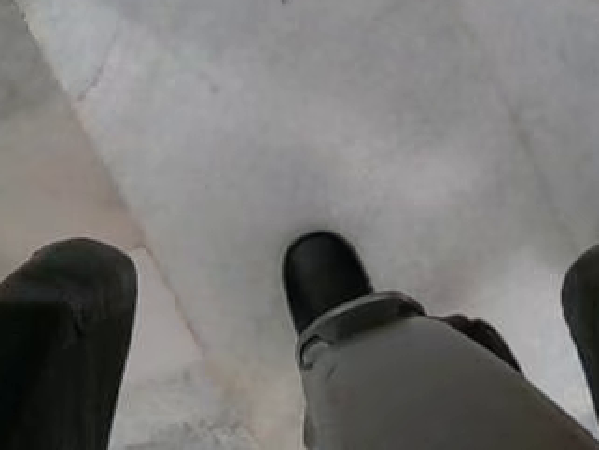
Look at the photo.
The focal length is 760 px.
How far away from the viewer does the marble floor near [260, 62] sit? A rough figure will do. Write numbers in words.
Six hundred seventeen millimetres

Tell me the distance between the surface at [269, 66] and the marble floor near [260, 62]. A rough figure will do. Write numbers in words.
Eight millimetres

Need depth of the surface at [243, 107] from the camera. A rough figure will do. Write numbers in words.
Six hundred twenty-one millimetres

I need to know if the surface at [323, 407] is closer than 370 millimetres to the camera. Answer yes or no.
Yes

